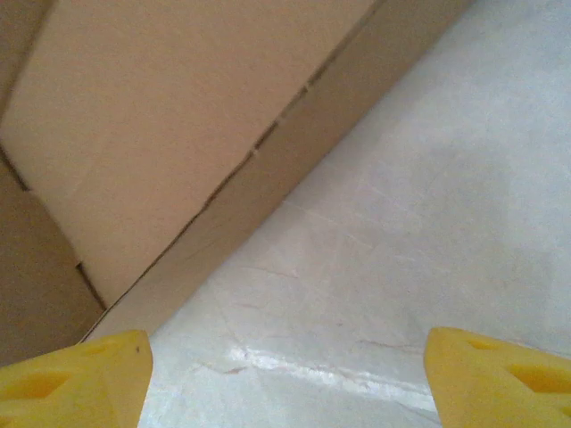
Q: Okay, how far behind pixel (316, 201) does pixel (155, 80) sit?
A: about 27 millimeters
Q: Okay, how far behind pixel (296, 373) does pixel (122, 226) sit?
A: about 34 millimeters
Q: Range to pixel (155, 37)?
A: about 156 millimeters
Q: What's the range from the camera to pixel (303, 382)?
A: about 140 millimeters
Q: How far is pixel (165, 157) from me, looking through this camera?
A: about 160 millimeters
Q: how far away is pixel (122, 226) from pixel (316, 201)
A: about 103 millimeters
